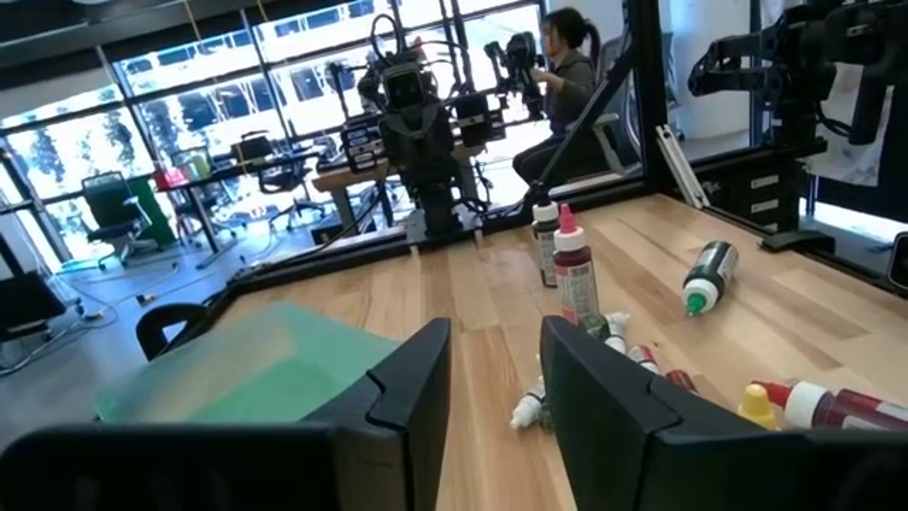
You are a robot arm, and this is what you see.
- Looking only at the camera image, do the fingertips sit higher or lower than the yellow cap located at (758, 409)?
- Higher
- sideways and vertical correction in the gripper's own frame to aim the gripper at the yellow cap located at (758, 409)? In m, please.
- Right 0.10 metres / down 0.05 metres
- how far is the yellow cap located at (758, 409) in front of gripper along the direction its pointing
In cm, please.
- About 4 centimetres
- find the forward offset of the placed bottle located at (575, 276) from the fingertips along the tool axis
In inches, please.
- About 11 inches
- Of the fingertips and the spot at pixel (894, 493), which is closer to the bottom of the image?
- The spot at pixel (894, 493)
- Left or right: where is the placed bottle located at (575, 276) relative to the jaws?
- Right
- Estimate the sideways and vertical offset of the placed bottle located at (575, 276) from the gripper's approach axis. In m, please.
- Right 0.10 metres / down 0.10 metres
